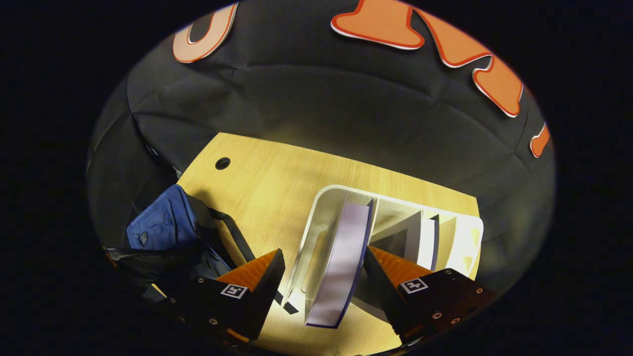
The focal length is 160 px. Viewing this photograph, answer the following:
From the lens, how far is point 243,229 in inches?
13.42

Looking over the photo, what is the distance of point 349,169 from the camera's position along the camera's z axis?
0.459 m

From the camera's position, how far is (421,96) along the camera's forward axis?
0.172 meters

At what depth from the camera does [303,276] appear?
0.956 ft

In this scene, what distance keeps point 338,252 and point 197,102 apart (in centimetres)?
53.4

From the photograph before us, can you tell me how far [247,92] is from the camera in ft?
0.881

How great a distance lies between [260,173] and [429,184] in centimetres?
54.0

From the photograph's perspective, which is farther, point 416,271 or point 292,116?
point 292,116

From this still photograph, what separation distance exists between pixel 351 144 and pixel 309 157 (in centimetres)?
14.8

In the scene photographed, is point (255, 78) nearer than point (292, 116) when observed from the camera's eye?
Yes

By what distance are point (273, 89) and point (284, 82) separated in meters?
0.033

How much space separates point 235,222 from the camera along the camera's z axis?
0.349 m

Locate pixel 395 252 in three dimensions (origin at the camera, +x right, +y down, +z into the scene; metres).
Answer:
(0.100, 0.103, 0.168)

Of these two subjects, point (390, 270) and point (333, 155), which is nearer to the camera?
point (390, 270)

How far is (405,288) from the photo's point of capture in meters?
0.061

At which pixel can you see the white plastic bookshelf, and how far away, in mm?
(323, 218), 312 mm

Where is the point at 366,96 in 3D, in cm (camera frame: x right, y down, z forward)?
(8.1, -16.1, 21.9)

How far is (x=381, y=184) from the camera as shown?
17.01 inches
